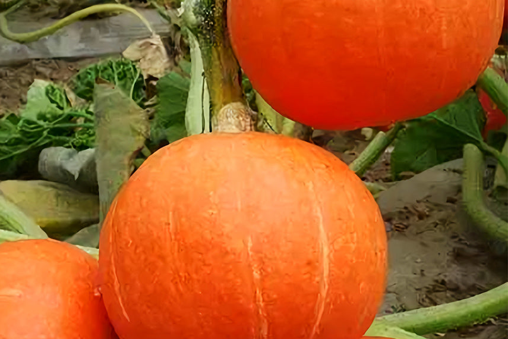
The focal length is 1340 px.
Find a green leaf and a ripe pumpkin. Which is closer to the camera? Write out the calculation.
Green leaf: pixel (116, 140), depth ≈ 95.6 cm
Ripe pumpkin: pixel (242, 260), depth ≈ 70.4 cm
Comparison: 70.4 < 95.6
Answer: ripe pumpkin
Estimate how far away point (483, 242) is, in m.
1.118
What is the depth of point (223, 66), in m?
0.778
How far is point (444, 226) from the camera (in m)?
1.150
